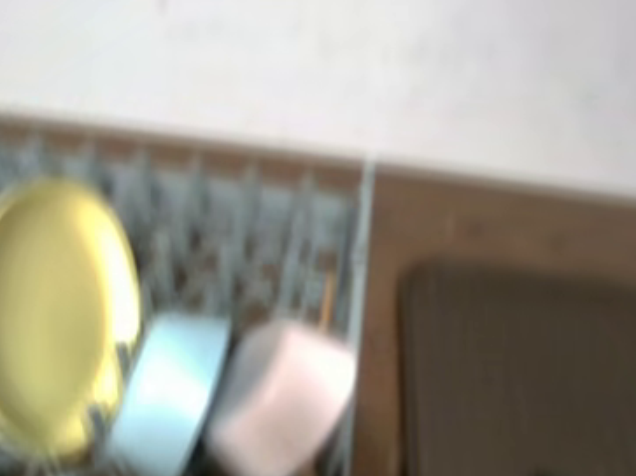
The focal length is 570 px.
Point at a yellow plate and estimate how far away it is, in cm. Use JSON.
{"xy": [42, 317], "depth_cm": 38.8}
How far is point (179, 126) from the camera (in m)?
0.71
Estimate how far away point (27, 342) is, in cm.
37.4
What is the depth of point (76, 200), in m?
0.40
